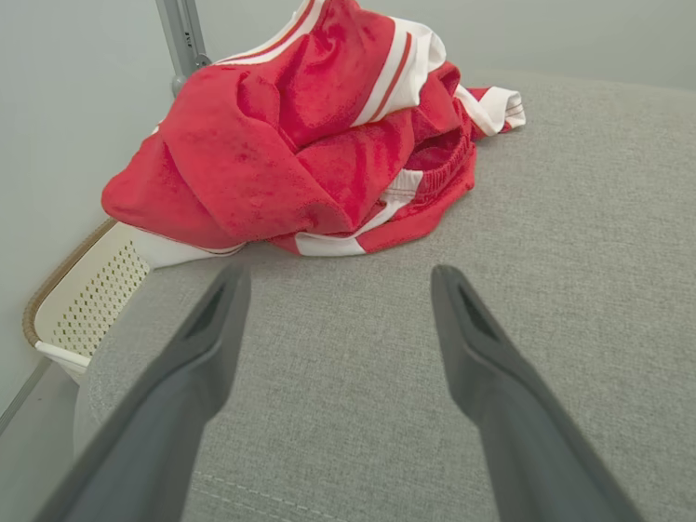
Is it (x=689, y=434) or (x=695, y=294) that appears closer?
(x=689, y=434)

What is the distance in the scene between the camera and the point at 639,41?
696 mm

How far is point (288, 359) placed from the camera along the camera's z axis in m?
0.250

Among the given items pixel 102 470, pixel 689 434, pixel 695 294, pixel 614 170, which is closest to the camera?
pixel 102 470

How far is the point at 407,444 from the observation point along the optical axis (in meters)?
0.222

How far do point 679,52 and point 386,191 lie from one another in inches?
26.68

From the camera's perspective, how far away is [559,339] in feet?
0.817

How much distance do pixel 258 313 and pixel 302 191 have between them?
80mm

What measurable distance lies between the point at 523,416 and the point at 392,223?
229mm

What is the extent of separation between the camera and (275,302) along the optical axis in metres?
0.275

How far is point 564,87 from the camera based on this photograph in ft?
1.497

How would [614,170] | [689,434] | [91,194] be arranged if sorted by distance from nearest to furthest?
[689,434] → [614,170] → [91,194]

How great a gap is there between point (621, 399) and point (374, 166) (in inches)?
6.94

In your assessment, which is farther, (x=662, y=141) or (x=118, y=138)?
(x=118, y=138)

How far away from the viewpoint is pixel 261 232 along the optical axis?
0.256m

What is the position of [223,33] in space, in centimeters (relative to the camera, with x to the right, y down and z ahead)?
(-24.0, -44.0, 85.6)

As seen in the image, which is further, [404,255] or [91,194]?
[91,194]

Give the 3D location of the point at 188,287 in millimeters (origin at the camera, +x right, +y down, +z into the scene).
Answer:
(-104, 18, 292)

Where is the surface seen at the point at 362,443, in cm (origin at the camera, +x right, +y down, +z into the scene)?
(0.7, 8.9, 22.3)

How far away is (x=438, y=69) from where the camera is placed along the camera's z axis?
29.1cm

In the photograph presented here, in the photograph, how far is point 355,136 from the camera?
0.266m

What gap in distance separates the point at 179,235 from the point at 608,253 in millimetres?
265
